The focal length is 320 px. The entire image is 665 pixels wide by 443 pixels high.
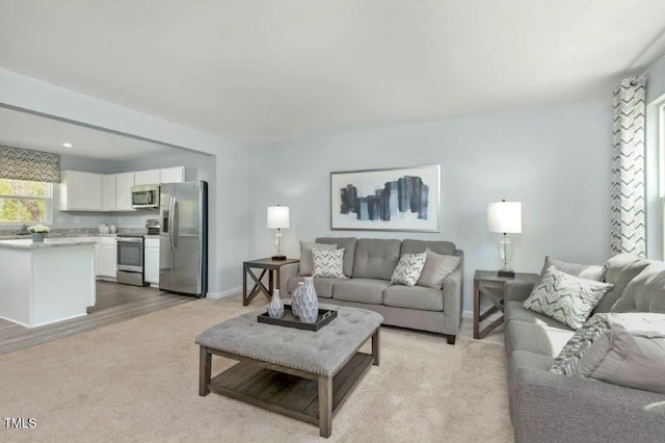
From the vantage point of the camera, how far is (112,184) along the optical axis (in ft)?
20.4

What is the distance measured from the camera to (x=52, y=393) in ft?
6.88

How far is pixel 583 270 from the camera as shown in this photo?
8.04 feet

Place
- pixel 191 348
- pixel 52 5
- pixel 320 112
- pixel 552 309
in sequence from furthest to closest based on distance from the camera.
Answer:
1. pixel 320 112
2. pixel 191 348
3. pixel 552 309
4. pixel 52 5

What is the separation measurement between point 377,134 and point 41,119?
4.07m

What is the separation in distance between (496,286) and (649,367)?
82.5 inches

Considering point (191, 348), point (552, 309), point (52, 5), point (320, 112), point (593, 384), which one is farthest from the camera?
point (320, 112)

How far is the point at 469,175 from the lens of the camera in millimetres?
3754

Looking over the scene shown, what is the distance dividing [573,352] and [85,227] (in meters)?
7.80

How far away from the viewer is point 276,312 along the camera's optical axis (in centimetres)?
223

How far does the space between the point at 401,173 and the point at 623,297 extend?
2562 millimetres

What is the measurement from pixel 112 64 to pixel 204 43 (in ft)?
2.97

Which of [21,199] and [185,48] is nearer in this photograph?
[185,48]

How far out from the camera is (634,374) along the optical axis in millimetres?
1062

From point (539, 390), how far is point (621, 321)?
0.51 metres

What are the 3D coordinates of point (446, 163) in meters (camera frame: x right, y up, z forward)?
(1.38, 0.70, 3.87)

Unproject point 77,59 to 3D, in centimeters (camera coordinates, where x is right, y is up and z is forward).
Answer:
(-195, 124, 244)

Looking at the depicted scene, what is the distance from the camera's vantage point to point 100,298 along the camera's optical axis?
466 cm

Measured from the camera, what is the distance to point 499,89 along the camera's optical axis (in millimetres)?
2971

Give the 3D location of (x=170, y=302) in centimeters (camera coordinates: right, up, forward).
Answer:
(-229, -114, 452)

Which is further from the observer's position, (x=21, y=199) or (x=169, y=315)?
(x=21, y=199)

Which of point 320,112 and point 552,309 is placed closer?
point 552,309

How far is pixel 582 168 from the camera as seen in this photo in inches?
129
